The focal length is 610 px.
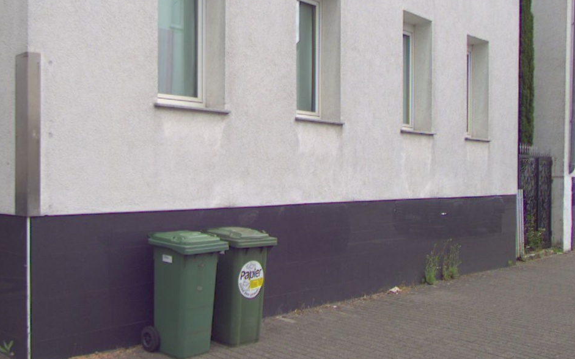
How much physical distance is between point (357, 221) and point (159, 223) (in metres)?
2.87

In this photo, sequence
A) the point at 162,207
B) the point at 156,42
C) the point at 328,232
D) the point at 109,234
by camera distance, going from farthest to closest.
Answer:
the point at 328,232 → the point at 156,42 → the point at 162,207 → the point at 109,234

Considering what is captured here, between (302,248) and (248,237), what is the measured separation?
1.65 m

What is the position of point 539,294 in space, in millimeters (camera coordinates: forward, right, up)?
(7881, 2990, -1342)

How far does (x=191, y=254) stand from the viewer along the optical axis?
4503mm

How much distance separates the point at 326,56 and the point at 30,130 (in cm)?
387

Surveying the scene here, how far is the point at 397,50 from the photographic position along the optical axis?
308 inches

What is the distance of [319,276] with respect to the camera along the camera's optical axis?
6.61 metres

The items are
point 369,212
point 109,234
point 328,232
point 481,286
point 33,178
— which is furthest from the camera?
point 481,286

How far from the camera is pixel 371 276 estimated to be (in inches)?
292

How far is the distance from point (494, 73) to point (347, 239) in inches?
190

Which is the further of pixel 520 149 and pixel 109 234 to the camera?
pixel 520 149

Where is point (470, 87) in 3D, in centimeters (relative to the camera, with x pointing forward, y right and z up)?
(1007, 281, 138)

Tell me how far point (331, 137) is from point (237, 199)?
1614mm

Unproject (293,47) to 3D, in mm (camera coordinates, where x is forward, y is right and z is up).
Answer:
(6282, 43, 1292)

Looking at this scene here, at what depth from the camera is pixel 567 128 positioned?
13167mm

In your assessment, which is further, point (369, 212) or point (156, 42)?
point (369, 212)

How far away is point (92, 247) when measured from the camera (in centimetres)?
445

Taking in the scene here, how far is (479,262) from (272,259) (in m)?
4.69

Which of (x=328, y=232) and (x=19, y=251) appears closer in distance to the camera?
(x=19, y=251)

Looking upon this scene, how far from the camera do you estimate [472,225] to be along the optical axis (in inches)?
371

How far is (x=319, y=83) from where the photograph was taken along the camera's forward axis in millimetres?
7081

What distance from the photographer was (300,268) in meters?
6.36
